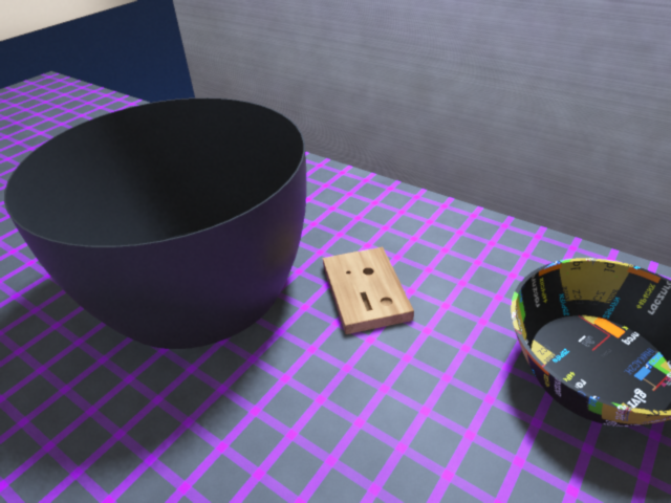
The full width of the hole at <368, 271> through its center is 1.1 cm.
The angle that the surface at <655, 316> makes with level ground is 64 degrees.
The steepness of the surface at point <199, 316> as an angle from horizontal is 74 degrees.
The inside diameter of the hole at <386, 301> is 1.1 cm.
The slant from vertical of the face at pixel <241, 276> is 8 degrees.
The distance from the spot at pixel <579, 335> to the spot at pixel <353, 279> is 19.4 cm.
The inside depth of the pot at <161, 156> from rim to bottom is 13.5 cm.
